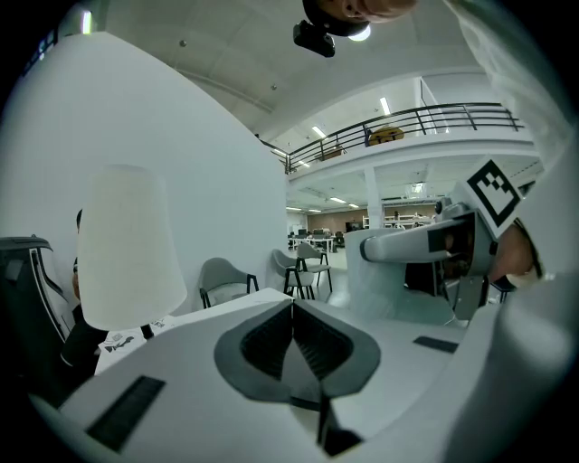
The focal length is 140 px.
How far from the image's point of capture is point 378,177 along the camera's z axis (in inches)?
122.22

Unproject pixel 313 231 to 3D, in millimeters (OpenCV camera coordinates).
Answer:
(1223, 170, 6461)

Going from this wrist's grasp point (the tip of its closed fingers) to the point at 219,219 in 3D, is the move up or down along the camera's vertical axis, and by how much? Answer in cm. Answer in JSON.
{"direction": "up", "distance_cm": 14.5}

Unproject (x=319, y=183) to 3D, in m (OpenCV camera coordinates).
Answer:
(0.948, -1.350, 3.895)

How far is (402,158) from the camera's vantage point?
211.0 cm

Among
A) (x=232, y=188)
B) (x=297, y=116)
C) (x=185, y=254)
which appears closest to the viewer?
(x=185, y=254)

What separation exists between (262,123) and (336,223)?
580.5 cm

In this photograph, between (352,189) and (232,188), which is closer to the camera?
(232,188)

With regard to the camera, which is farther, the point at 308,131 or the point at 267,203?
the point at 308,131

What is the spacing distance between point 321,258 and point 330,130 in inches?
225.62

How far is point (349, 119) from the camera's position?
4302 millimetres

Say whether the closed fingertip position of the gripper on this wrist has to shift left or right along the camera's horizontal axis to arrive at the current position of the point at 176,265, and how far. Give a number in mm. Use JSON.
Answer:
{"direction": "left", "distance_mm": 160}

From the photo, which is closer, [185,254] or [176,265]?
[176,265]

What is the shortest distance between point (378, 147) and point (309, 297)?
3.193 meters

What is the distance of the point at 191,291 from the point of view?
3.340 feet

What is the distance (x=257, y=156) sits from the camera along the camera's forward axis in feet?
5.457

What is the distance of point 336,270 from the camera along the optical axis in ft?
11.564

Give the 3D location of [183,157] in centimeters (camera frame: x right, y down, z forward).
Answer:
(-97.4, -65.9, 100.4)

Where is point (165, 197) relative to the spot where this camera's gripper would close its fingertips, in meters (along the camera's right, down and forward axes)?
(-0.181, -0.097, 0.042)

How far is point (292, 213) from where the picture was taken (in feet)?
21.397

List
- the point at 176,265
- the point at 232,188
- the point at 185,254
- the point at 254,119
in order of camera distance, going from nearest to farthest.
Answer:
the point at 176,265
the point at 185,254
the point at 232,188
the point at 254,119

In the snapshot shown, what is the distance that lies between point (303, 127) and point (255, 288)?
20.363 feet

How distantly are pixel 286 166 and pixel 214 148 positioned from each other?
137.76 inches

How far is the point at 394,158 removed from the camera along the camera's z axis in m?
2.208

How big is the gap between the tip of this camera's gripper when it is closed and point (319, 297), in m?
2.164

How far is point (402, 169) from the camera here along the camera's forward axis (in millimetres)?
2468

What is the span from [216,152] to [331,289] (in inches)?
98.22
